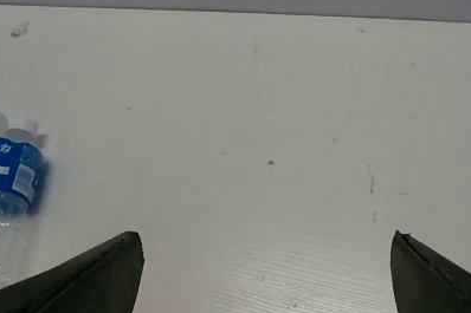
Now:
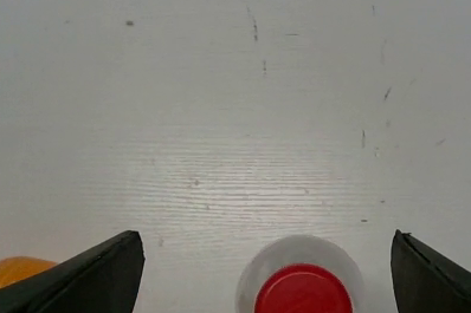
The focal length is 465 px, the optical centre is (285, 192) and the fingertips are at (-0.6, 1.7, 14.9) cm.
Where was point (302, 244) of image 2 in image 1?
out of view
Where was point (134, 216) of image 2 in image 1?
out of view
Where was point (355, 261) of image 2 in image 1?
out of view
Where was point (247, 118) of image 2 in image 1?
[350, 259]
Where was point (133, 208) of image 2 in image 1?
out of view
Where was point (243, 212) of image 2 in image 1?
out of view
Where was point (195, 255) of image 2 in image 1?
out of view
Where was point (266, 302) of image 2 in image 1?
out of view
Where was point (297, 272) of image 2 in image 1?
out of view
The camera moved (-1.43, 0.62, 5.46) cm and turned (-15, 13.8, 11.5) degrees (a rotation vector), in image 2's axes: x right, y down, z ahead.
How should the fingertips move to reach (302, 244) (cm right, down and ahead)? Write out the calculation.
In image 1: out of view, so can't triangulate
Depth by eye ≈ 19.1 cm
Right of the camera = (x - centre x) × depth / focal length = (302 - 285) × 19.1 / 465 = 0.7 cm
Down from the camera = (y - centre y) × depth / focal length = (244 - 192) × 19.1 / 465 = 2.1 cm
From the fingertips = (right, down, depth) - fingertips = (0.7, 2.1, 19.1) - (-0.6, 1.7, 14.9) = (1.3, 0.4, 4.2) cm
If I closed now, would that point be between the fingertips? no
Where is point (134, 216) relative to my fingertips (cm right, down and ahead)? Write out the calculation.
In image 1: out of view, so can't triangulate
Depth by eye ≈ 38.1 cm
Right of the camera = (x - centre x) × depth / focal length = (134 - 285) × 38.1 / 465 = -12.4 cm
Down from the camera = (y - centre y) × depth / focal length = (216 - 192) × 38.1 / 465 = 2.0 cm
From the fingertips = (right, down, depth) - fingertips = (-12.4, 2.0, 38.1) - (-0.6, 1.7, 14.9) = (-11.8, 0.3, 23.2) cm
If I closed now, would that point be between the fingertips? no
